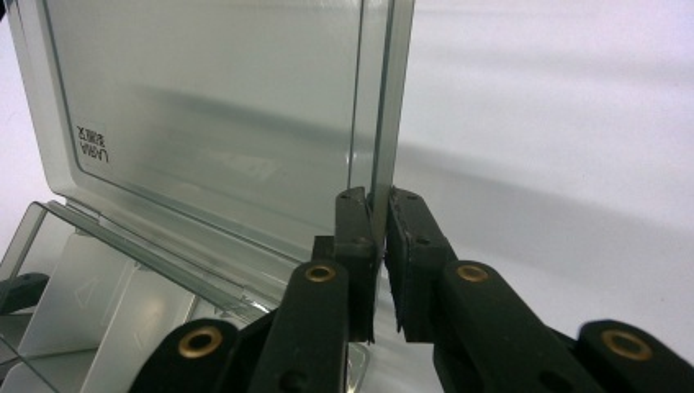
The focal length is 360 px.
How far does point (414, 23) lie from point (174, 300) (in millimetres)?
179

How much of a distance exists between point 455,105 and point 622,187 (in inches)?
2.80

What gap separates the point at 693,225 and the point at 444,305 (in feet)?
0.363

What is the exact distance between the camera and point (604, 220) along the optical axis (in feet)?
0.421

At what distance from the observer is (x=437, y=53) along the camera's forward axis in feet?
0.558

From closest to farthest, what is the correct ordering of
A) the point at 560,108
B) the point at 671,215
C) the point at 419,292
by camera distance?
the point at 419,292
the point at 671,215
the point at 560,108

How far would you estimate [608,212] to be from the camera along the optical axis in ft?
0.422

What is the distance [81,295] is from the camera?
0.580ft

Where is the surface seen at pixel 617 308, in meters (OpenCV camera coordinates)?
(0.093, 0.039, 0.121)

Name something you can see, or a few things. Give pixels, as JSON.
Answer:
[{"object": "lid", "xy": [213, 123]}]

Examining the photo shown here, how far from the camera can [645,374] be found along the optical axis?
4.9cm

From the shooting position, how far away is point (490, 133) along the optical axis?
5.97 inches

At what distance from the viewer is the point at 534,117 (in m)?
0.146

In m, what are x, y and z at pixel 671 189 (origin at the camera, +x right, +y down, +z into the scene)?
(0.114, -0.002, 0.123)

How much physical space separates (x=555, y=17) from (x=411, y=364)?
15.9 cm

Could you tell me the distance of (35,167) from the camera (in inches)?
10.69

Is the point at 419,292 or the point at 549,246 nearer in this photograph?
the point at 419,292

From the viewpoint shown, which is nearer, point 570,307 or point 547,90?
point 570,307
